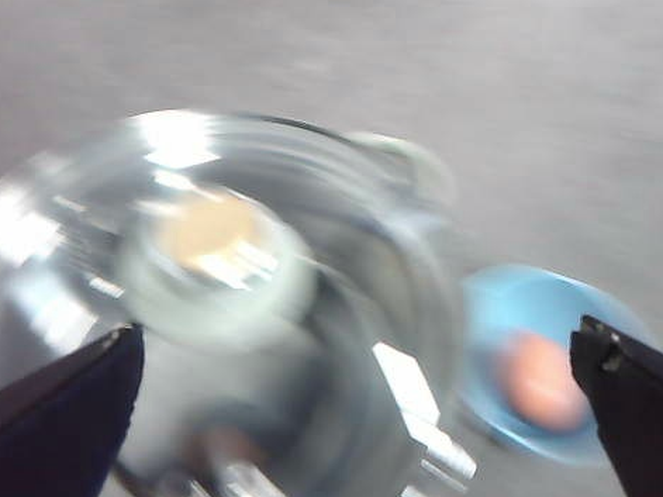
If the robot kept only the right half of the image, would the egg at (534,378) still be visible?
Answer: Yes.
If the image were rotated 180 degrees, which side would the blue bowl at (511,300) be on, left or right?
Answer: Left.
